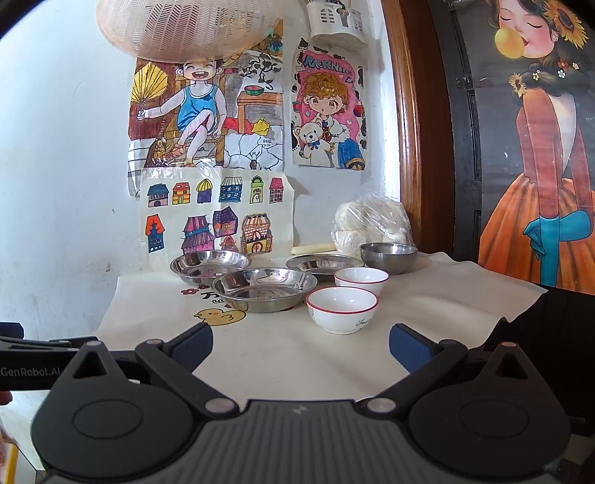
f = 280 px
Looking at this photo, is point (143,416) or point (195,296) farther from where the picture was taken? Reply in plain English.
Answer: Of the two, point (143,416) and point (195,296), the farther is point (195,296).
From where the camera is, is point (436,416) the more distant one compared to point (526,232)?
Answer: nope
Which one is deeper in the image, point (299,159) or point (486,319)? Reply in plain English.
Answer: Measured from the camera, the farther of point (486,319) and point (299,159) is point (299,159).
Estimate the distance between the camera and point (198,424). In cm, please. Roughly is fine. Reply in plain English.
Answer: The distance from the camera to point (198,424) comes out to 5 centimetres.
